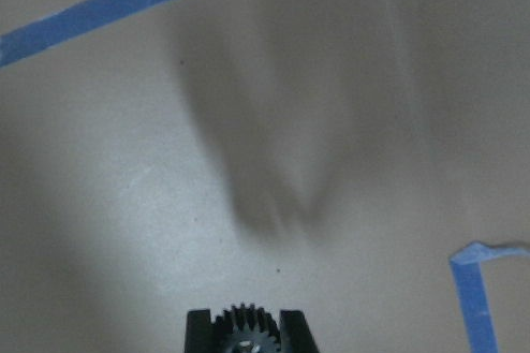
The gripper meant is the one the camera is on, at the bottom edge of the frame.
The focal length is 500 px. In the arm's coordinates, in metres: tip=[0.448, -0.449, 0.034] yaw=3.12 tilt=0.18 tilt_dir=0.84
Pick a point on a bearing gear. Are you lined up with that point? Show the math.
Bearing gear: pixel (247, 334)
Where the gripper would land: (244, 341)
Offset right in the image: about 0.002 m
Offset up in the image: about 0.011 m
Image right, in the arm's axes = (cos(yaw), sin(yaw)) = (cos(3.12), sin(3.12)) = (-1.000, 0.022)
Image up, in the arm's axes = (-sin(yaw), cos(yaw)) = (-0.022, -1.000)
Move = offset right * image right + offset up * image up = 0.002 * (-1.000, 0.022) + 0.011 * (-0.022, -1.000) = (-0.002, -0.011) m
Goal = tip + move = (0.448, -0.449) + (-0.002, -0.011) = (0.446, -0.460) m
Distance to move = sqrt((-0.002)^2 + (-0.011)^2) = 0.011 m
Lined up (within 0.02 m)? 0.011 < 0.02, so yes
